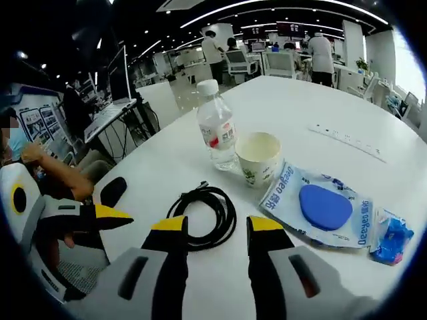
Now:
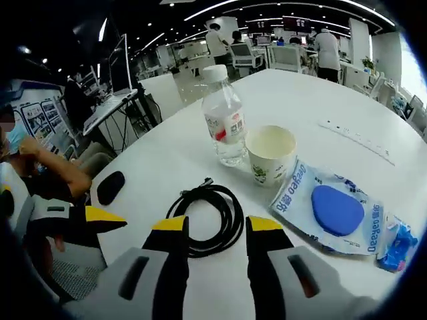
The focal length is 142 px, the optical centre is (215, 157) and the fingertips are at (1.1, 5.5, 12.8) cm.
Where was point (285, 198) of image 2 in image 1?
[274, 197]
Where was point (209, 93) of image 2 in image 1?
[203, 102]
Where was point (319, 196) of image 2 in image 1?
[306, 194]
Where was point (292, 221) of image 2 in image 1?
[281, 217]
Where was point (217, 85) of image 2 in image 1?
[209, 98]
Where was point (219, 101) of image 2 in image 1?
[212, 111]
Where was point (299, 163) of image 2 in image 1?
[287, 165]
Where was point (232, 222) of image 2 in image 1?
[225, 220]
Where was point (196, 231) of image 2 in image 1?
[194, 229]
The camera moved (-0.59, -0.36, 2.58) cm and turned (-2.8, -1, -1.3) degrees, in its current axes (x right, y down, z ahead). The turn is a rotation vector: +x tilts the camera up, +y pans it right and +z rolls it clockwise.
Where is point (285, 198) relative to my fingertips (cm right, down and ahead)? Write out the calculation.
Match in image 1: (274, 197)
Lens distortion: too large to triangulate
Depth ≈ 17.7 cm
Right of the camera ≈ 9.9 cm
Down from the camera ≈ 5.8 cm
From the fingertips = (right, down, depth) − fingertips = (9.9, 5.8, 17.7) − (1.1, 5.5, 12.8) = (8.8, 0.3, 4.9) cm
Between the fingers? no
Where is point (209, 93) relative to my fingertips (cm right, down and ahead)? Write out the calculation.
Match in image 1: (203, 102)
Lens distortion: small
With the camera's turn undone = (203, 102) rotated by (2.8, 1, 1.3) degrees = (207, 94)
Disparity in x = 207 − 209 = -2 px, too small to triangulate
Depth ≈ 18.5 cm
Right of the camera ≈ -0.9 cm
Down from the camera ≈ -9.2 cm
From the fingertips = (right, down, depth) − fingertips = (-0.9, -9.2, 18.5) − (1.1, 5.5, 12.8) = (-2.0, -14.7, 5.7) cm
Between the fingers? no
